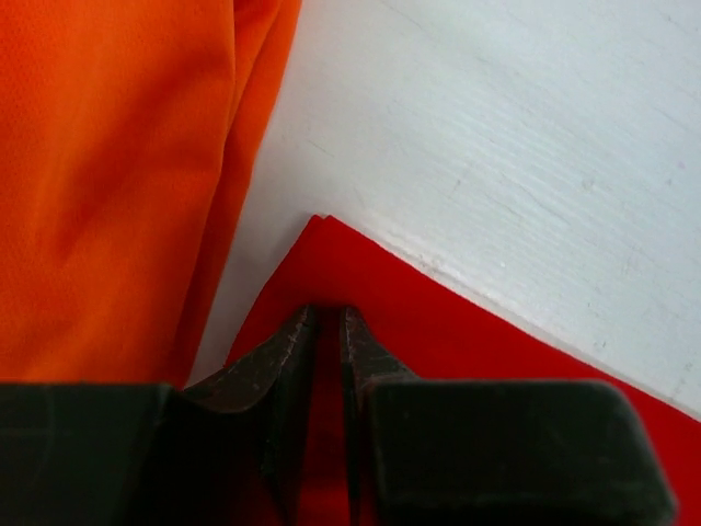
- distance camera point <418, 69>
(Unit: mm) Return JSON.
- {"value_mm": 155}
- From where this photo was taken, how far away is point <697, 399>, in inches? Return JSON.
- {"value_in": 6.4}
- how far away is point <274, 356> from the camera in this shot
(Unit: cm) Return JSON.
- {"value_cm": 9.7}
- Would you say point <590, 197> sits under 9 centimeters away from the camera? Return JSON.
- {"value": false}
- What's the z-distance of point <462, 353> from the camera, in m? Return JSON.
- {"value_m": 0.156}
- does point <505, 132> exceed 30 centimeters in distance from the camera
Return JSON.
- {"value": false}
